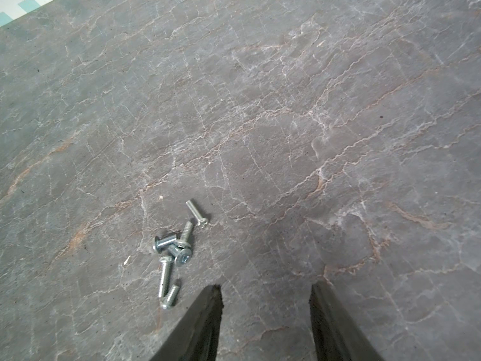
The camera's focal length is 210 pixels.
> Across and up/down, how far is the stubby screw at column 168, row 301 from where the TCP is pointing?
6.2 cm to the left, 3.7 cm down
